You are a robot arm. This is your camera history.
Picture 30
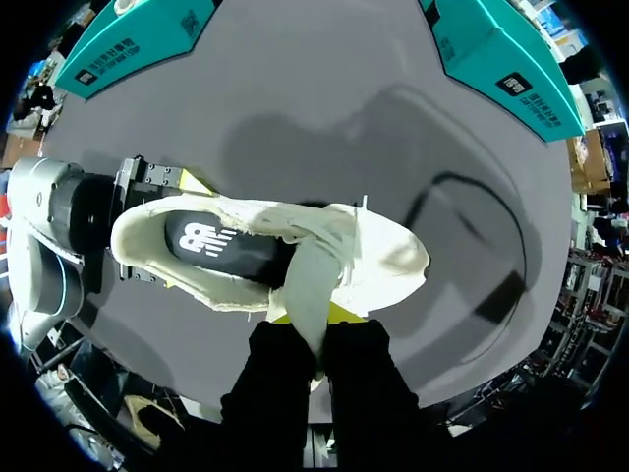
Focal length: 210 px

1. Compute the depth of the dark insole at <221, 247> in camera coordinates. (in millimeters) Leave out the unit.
183
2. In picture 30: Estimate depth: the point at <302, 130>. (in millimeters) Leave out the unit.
216
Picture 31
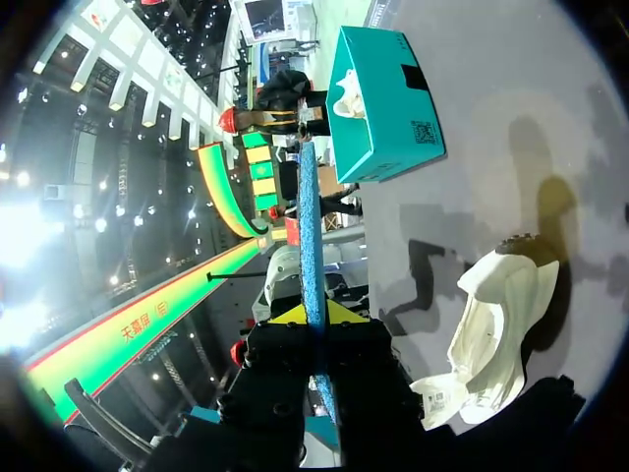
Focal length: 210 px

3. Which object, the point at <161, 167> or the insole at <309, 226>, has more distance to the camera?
point at <161, 167>
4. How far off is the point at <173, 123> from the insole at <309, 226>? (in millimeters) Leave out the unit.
7486
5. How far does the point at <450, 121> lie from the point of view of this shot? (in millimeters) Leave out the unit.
259
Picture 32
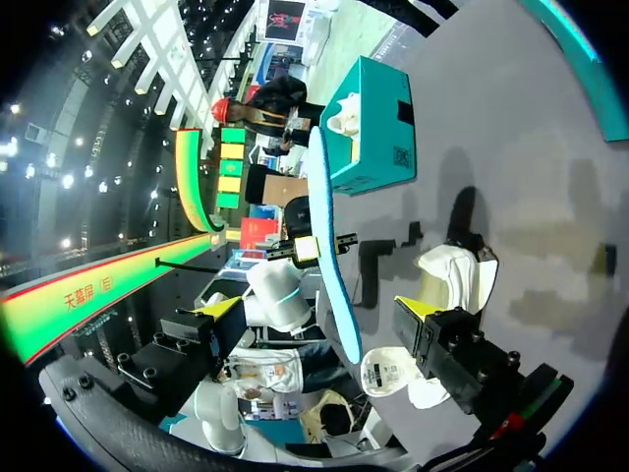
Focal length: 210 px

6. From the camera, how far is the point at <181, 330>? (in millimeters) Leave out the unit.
60
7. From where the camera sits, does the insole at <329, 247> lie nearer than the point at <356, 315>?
yes
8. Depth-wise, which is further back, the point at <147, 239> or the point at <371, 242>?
point at <147, 239>
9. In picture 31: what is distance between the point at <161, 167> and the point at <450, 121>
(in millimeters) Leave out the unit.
6833
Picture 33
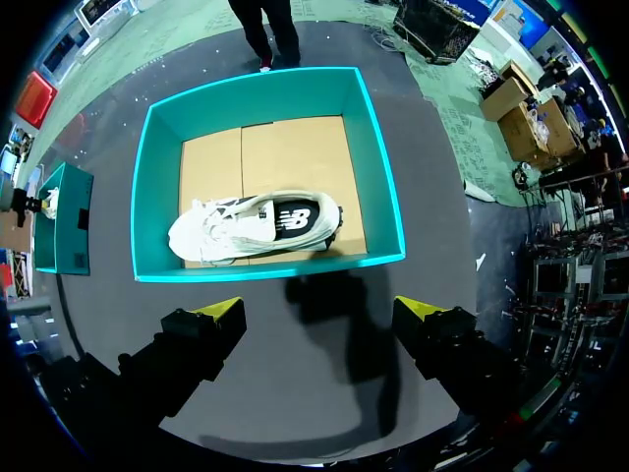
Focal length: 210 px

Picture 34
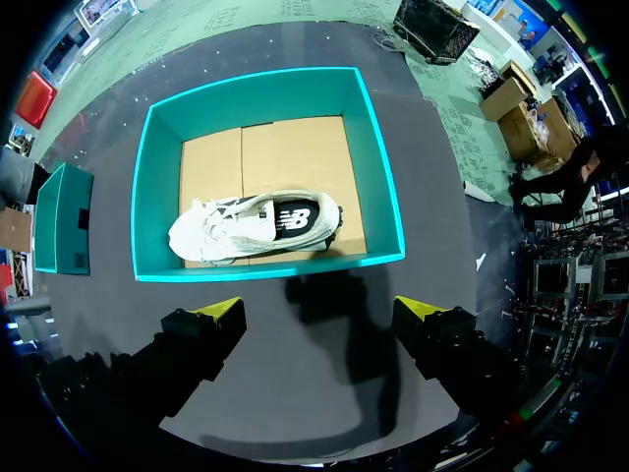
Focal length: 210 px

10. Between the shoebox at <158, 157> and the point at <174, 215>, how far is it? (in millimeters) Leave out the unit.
117
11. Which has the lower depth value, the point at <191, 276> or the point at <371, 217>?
point at <191, 276>
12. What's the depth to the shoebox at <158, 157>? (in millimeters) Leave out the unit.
279
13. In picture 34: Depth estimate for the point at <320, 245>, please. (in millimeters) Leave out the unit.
326
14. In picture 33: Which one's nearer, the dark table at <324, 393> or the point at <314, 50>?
dark table at <324, 393>
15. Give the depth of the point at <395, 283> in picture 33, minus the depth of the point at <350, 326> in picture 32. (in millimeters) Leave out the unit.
189
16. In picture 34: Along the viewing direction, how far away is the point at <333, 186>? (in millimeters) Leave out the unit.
376
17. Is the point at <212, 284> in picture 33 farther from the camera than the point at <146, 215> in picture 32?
no
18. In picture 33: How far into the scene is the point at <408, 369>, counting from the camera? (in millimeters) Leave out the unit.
343
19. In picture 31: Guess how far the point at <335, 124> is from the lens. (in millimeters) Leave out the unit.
635
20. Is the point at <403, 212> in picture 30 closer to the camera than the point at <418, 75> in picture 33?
yes
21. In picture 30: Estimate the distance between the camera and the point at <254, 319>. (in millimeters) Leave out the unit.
229
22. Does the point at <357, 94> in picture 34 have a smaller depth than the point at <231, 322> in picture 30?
no
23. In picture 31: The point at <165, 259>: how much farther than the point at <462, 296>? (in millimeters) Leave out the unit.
4560
